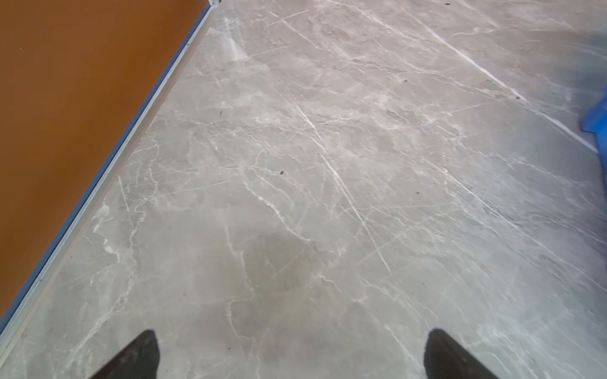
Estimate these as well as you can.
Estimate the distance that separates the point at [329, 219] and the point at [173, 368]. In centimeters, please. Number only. 15.3
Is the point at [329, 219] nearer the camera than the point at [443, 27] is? yes
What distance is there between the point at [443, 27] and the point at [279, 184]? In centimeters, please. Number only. 29.0
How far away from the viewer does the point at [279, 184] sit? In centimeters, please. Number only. 25.7
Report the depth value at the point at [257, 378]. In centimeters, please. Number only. 18.4
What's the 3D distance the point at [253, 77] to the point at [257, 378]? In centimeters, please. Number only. 28.8
